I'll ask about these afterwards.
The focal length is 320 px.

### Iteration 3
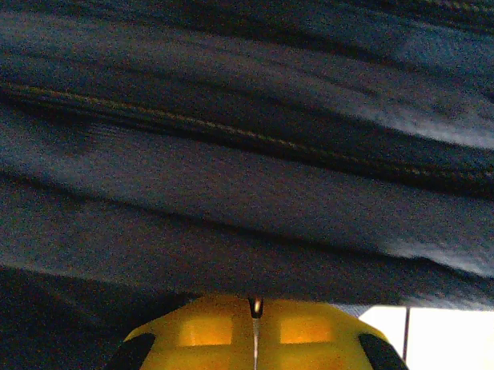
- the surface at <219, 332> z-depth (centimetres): 7.2
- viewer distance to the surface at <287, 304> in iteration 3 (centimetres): 7.7
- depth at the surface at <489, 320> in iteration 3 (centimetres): 25.6

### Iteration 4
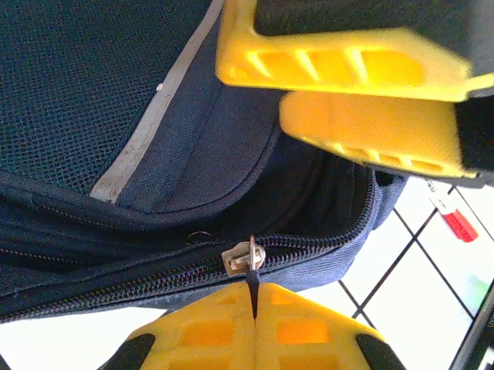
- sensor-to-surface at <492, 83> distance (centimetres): 4.8

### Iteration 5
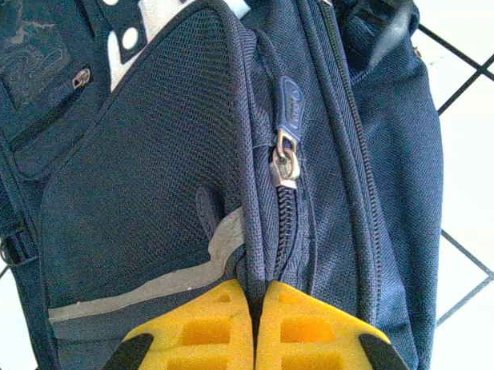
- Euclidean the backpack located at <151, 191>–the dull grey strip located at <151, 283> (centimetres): 4.1
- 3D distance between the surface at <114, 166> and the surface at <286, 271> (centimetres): 10.7
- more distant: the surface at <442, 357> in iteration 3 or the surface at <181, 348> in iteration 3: surface at <442, 357> in iteration 3

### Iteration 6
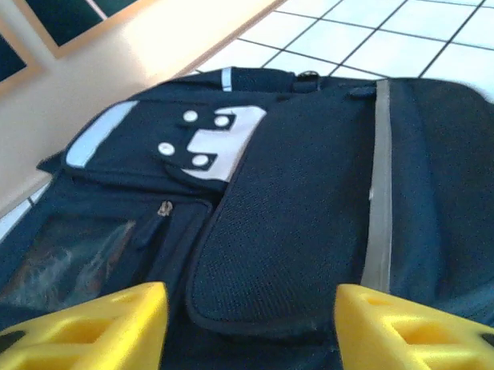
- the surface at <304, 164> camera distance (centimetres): 23.5
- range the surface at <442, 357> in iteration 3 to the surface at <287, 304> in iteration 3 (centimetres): 22.8
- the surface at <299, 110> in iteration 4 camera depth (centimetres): 11.9

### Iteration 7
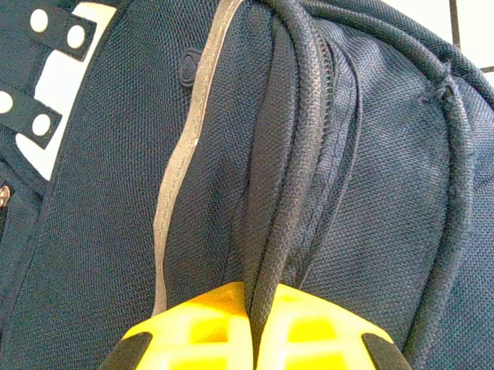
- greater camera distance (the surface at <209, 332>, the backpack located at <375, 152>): backpack located at <375, 152>
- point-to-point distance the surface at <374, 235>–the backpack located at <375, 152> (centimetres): 2.8
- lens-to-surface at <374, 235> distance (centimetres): 10.3
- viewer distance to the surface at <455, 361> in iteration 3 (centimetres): 23.7
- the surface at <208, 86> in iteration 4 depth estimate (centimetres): 15.5

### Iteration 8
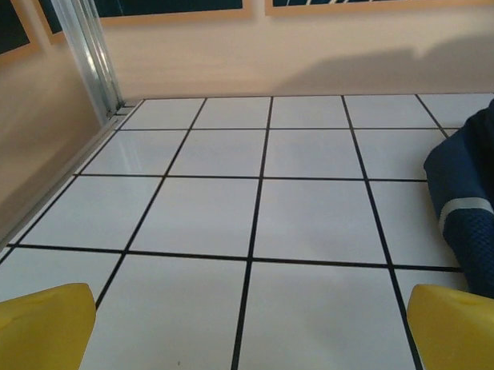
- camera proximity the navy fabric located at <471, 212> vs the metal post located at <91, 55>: navy fabric
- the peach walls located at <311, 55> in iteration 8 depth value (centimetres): 46.0
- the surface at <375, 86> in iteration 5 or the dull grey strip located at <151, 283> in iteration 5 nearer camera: dull grey strip located at <151, 283> in iteration 5
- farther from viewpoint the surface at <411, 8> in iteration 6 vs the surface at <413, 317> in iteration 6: surface at <411, 8> in iteration 6
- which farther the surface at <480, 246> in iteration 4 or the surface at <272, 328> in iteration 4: surface at <480, 246> in iteration 4
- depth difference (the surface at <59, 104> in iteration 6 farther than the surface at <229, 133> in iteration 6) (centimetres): 11.5
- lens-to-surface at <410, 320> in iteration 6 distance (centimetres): 7.1
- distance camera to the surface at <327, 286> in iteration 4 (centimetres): 25.4
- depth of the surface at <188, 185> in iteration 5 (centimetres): 12.6
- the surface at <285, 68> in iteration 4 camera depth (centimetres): 6.5
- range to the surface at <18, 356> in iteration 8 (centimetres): 6.4
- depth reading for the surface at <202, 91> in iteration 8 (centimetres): 50.7
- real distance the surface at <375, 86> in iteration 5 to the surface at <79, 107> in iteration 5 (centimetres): 20.1
